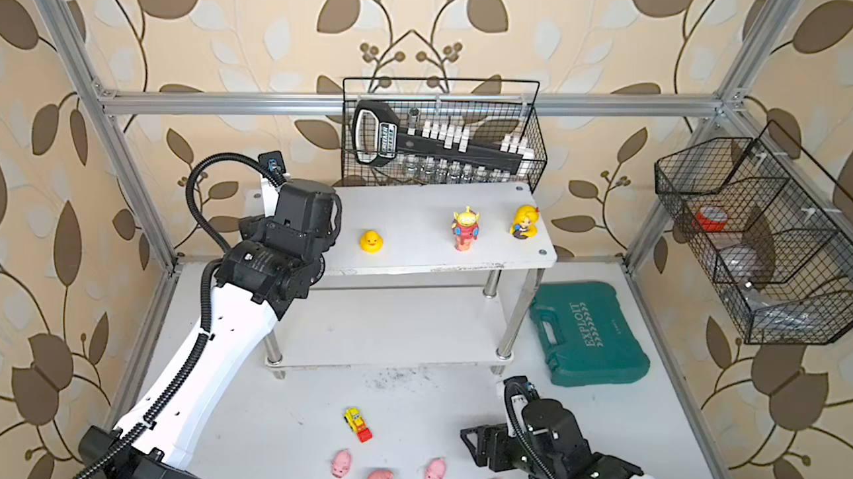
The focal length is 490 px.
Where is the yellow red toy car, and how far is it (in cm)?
(355, 417), 92.9 cm
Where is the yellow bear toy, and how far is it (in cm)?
(522, 225), 76.1 cm
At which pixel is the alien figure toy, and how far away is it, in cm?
(465, 230), 71.6 cm
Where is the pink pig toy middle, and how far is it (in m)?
(434, 473), 0.862 m
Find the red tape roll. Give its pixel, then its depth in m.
(712, 218), 0.815 m
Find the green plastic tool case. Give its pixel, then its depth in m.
(583, 333), 1.011 m
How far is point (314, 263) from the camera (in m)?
0.578
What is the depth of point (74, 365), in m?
0.894
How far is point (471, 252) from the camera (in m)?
0.757
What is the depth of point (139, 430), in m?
0.429
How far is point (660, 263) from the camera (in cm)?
116.4
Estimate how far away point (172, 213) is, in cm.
115.6
